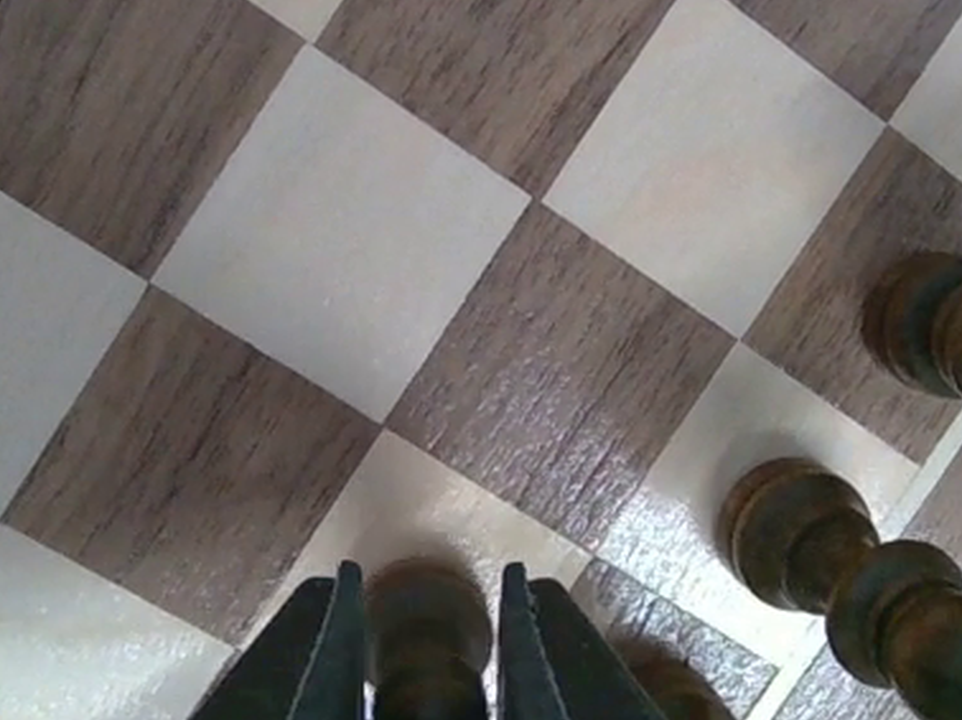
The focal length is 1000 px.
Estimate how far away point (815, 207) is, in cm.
11.6
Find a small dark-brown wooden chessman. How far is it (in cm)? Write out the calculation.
Pixel: (909, 632)
Edges: (854, 672), (947, 558)
Span in pixels = √((947 - 854)² + (672 - 558)²) = 147 px
True span ≈ 1.4 cm
Depth = focal length × true span / span in pixels = 1000 × 1.4 / 147 = 9.5 cm
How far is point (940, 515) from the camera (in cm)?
12.4
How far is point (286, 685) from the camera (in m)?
0.07
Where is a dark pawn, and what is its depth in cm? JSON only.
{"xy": [428, 609], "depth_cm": 10.9}
